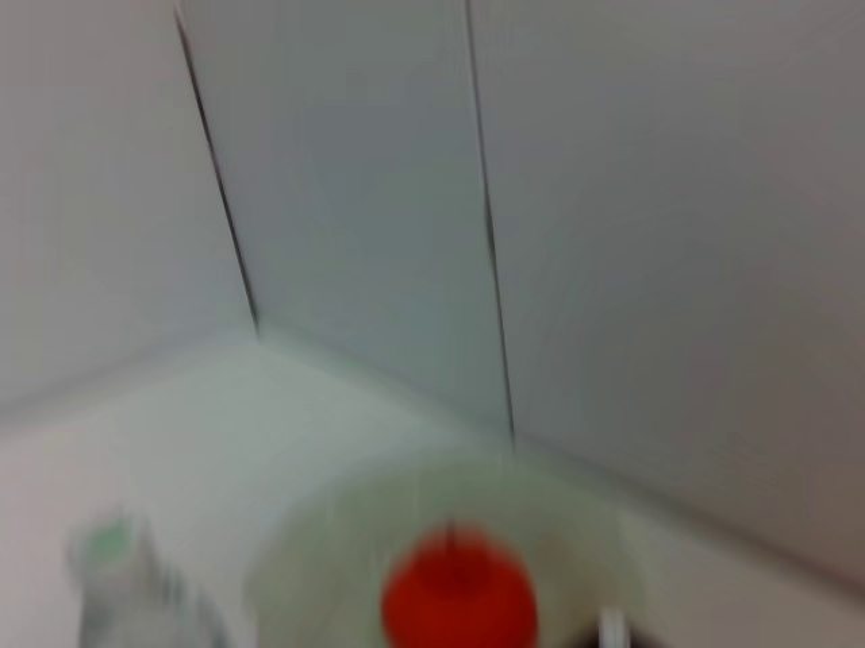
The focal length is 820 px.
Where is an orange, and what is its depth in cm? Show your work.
Position in the image: (453, 609)
Edges: (385, 585), (531, 585)
Size in pixels = 531 - 385 = 146 px
Real size ≈ 8.2 cm
Distance from the camera = focal length · real size / size in pixels = 820 · 8.2 / 146 = 46.1 cm
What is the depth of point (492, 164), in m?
0.54
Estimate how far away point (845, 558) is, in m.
0.47
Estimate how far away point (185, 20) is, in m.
0.77
